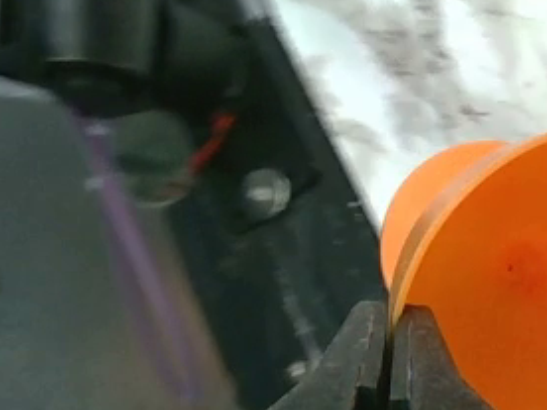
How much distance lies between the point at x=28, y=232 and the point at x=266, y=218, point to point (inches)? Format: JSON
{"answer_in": 8.6}

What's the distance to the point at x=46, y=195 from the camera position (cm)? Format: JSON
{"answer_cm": 63.4}

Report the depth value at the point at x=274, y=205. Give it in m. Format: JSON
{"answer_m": 0.495}

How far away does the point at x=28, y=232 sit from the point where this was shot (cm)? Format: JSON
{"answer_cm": 64.3}

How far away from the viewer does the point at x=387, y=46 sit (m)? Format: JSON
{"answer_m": 0.461}

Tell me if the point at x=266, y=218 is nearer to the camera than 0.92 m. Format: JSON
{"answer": true}

